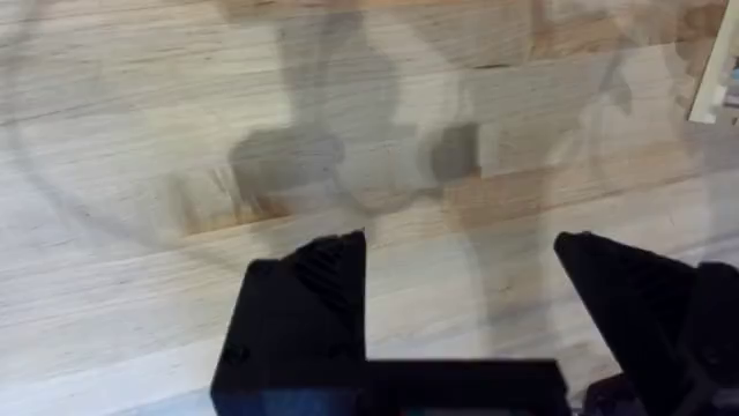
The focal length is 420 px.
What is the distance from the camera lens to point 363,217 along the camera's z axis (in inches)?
13.51

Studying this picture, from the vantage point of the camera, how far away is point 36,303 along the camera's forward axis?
29.2 cm

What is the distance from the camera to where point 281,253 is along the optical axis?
1.094 feet

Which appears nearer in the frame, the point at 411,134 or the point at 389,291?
the point at 411,134

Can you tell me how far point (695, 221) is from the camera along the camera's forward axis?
1.518ft

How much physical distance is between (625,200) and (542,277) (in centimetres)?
11.3

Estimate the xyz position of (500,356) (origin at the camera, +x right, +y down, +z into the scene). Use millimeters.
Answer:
(143, 153, 448)

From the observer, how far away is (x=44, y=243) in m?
0.281

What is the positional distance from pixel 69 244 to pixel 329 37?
0.226m

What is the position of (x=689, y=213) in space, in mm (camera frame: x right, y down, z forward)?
(351, 1, 456)

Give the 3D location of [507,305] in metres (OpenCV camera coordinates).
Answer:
(0.143, 0.094, 0.425)

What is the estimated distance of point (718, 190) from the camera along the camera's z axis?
1.499 ft

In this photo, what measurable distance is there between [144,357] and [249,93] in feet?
0.725

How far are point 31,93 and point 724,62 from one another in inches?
21.41

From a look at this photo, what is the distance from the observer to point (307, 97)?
0.978 ft

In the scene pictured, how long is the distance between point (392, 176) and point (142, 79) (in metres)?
0.186

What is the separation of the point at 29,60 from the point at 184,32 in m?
0.088

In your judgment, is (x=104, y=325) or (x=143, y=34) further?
(x=104, y=325)

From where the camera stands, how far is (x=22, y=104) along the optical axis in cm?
25.2

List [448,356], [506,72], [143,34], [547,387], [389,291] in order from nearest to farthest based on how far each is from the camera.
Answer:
1. [547,387]
2. [143,34]
3. [506,72]
4. [389,291]
5. [448,356]

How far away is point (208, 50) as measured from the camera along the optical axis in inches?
10.64

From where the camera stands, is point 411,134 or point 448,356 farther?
point 448,356

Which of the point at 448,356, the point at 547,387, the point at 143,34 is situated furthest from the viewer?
the point at 448,356
